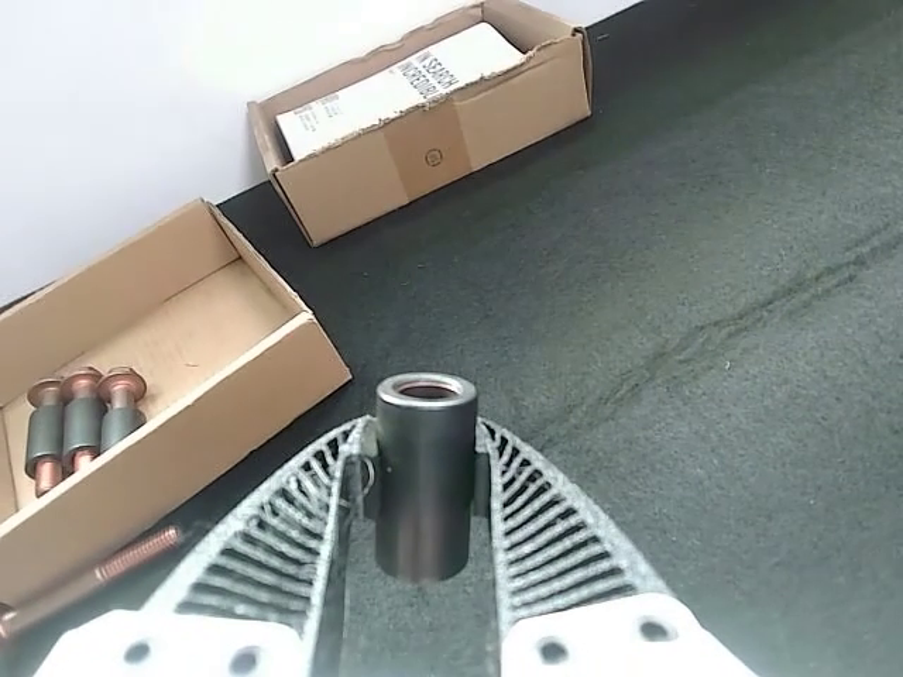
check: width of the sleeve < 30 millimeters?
Yes.
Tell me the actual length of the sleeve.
41 millimeters.
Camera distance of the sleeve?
120 millimeters.
